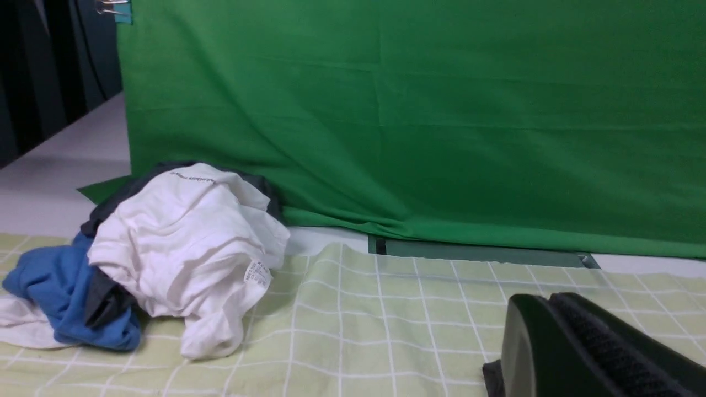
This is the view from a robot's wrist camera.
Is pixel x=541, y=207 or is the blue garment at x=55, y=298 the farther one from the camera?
Pixel x=541, y=207
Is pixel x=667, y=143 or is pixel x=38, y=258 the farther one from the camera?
Pixel x=667, y=143
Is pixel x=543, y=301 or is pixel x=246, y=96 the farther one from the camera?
Pixel x=246, y=96
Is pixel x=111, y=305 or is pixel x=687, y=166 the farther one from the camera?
Pixel x=687, y=166
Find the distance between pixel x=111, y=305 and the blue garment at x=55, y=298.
~0.051 metres
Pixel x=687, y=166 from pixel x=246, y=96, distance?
~0.568 metres
